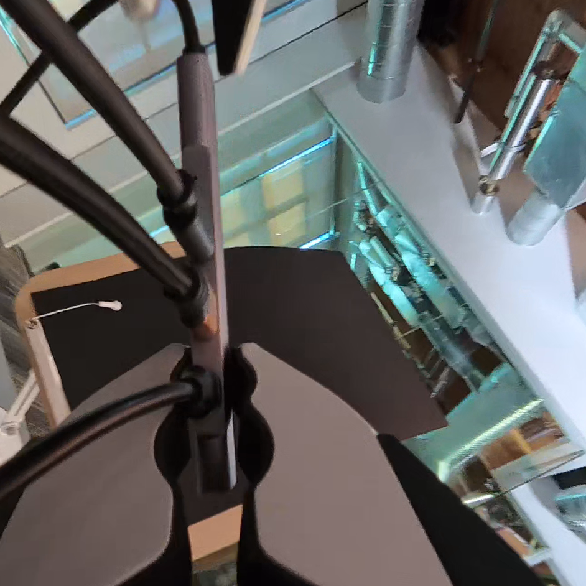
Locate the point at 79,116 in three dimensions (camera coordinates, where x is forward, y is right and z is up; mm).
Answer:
(3406, -1452, 1136)

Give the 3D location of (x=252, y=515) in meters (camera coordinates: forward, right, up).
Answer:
(0.074, -0.007, -0.035)

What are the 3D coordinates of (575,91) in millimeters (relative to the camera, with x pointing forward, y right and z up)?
(2400, 1098, 765)

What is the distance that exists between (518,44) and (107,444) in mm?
4051

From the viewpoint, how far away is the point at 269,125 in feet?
13.099

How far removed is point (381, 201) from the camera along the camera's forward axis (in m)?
4.364

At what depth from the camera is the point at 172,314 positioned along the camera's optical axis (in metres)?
0.539

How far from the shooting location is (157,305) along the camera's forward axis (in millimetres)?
540

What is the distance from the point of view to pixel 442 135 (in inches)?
141.35

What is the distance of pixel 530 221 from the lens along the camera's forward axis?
9.881 feet

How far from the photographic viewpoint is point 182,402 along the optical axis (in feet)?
0.326

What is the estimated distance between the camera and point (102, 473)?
7.9 cm

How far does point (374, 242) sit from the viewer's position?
488.7 centimetres
